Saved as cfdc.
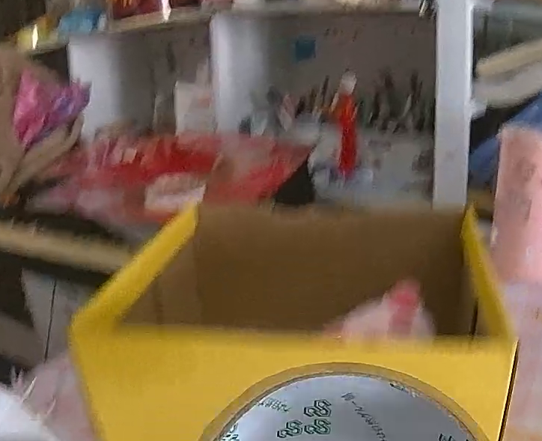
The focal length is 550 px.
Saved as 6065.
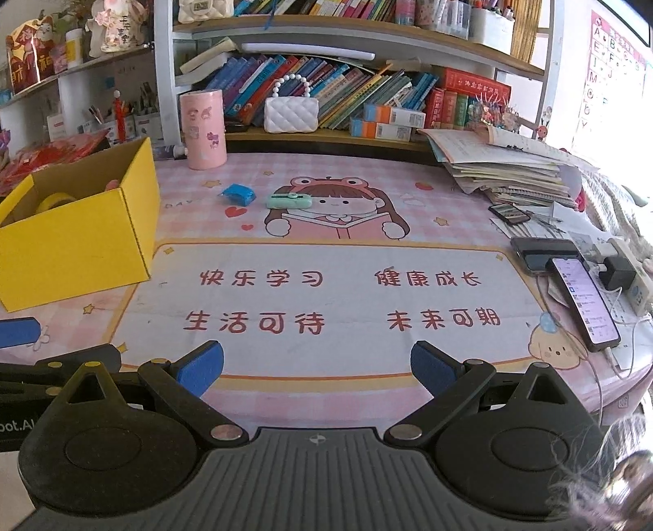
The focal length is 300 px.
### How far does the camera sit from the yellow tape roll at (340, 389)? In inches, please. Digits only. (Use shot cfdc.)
5.5

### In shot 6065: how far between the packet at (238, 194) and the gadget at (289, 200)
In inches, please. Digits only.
3.1

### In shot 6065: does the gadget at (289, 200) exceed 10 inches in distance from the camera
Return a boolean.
True

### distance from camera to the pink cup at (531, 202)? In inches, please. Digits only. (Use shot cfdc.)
21.2

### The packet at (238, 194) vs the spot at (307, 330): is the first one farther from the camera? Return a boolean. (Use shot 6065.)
True

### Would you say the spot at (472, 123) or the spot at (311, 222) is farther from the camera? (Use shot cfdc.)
spot at (472, 123)

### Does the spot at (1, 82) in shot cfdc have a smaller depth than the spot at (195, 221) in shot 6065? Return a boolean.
False

